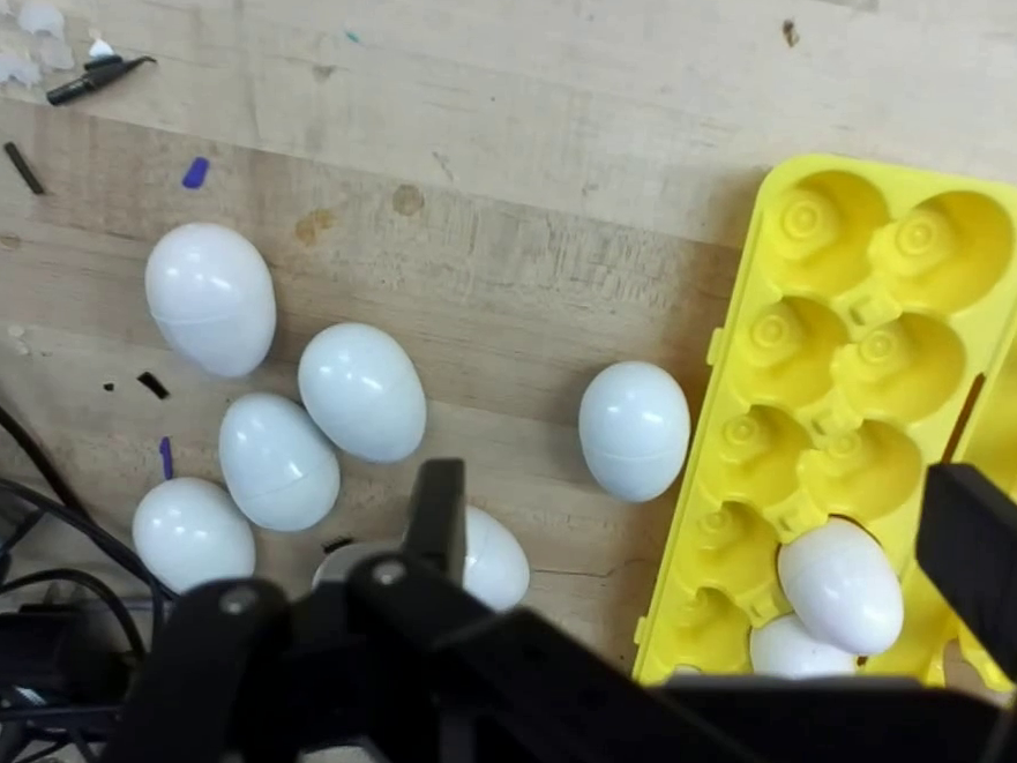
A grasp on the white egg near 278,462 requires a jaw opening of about 44 mm.
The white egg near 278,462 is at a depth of 342 mm.
